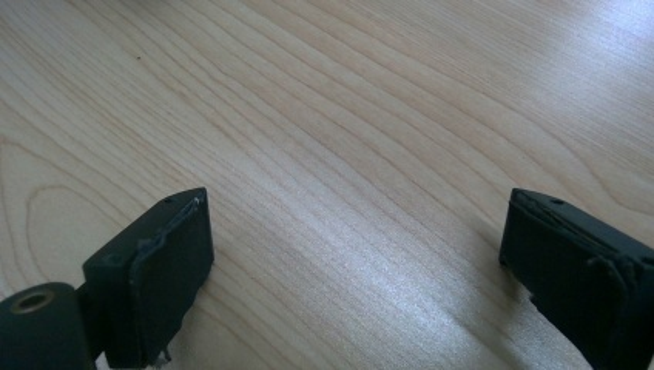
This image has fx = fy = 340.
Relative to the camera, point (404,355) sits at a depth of 0.088 m.
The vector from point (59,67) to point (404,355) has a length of 0.170 m.
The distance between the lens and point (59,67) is 0.138 m.
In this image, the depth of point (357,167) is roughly 0.115 m.
